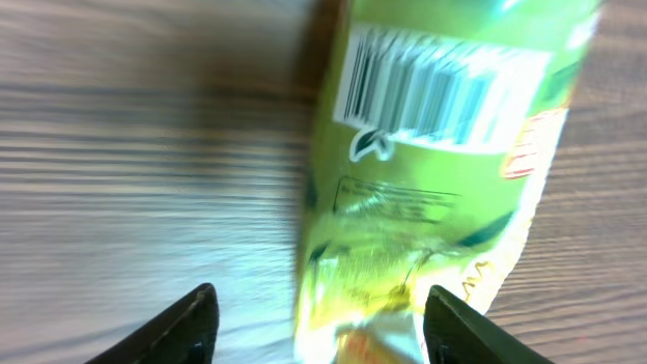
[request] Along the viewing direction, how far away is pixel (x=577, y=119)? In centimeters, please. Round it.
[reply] about 13 cm
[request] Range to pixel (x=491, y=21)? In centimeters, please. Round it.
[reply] about 8 cm
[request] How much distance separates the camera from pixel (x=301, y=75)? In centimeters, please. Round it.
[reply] about 11 cm
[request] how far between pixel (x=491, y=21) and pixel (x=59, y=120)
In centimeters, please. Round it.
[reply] about 12 cm
